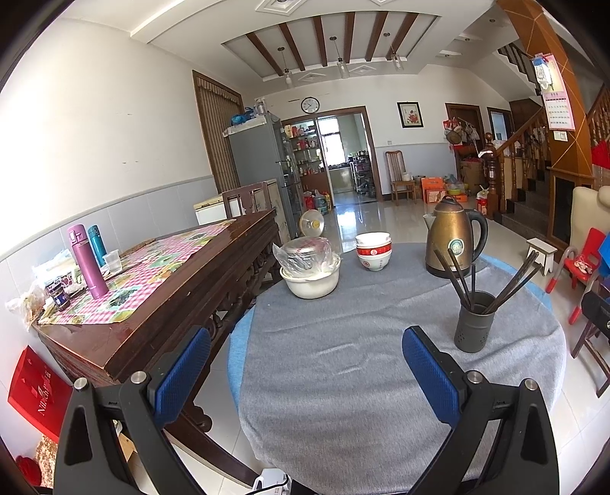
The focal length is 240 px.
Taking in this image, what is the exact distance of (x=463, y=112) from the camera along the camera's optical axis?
3.464 metres

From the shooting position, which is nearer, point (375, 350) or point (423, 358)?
point (423, 358)

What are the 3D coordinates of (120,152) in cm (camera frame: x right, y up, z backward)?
(-129.3, 77.0, -112.8)

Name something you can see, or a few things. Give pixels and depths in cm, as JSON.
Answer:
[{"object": "long wooden sideboard", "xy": [171, 304], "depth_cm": 40.8}, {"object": "grey cloth", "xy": [343, 380], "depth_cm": 39.1}]

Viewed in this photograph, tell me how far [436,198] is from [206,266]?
4.389 m

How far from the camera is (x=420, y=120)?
376.9 cm

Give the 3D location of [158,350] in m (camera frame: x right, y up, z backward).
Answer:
(-0.275, -0.168, -0.355)

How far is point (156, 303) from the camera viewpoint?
38.8 centimetres

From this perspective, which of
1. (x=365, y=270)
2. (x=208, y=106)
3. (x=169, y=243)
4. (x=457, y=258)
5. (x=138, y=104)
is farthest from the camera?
(x=208, y=106)

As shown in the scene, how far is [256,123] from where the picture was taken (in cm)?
264.9

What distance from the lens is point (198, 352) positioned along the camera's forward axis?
9.0cm

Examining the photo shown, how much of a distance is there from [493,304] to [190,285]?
61.8 centimetres

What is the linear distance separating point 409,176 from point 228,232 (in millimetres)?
4394

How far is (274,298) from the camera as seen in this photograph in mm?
724

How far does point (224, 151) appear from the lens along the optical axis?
273.9 cm

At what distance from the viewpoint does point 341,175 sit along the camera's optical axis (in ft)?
15.852

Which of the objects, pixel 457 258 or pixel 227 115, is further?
pixel 227 115

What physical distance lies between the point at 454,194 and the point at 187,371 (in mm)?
4766
